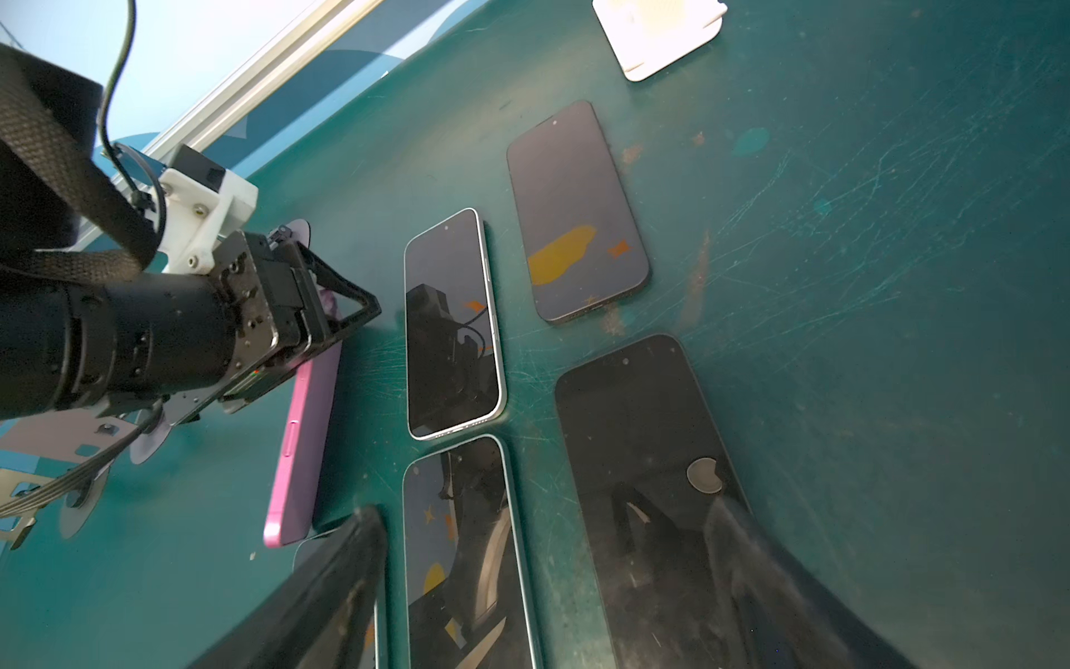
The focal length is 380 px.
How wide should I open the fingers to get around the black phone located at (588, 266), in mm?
71
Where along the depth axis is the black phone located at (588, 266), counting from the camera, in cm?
22
